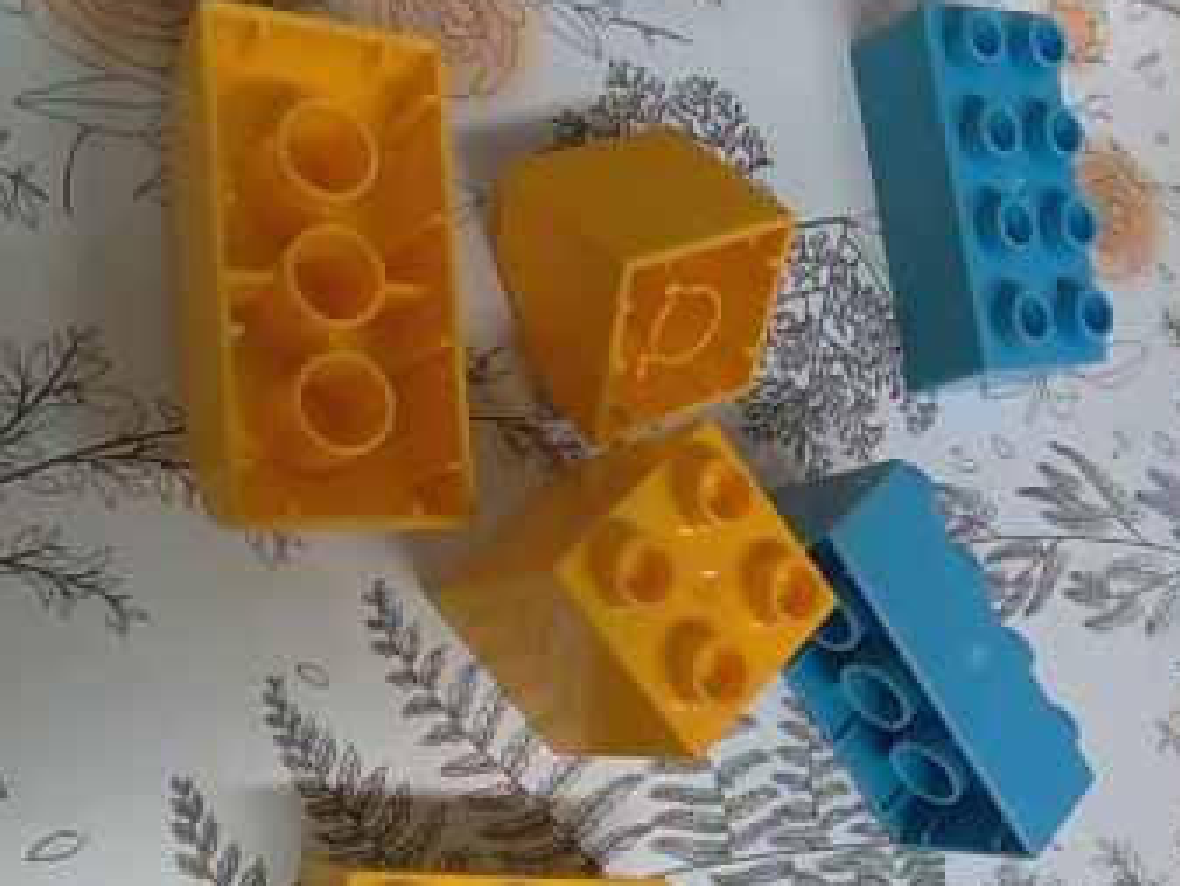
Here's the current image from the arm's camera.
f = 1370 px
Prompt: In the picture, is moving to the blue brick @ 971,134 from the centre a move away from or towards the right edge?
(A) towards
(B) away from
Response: A

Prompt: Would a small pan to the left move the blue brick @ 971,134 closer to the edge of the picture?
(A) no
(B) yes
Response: B

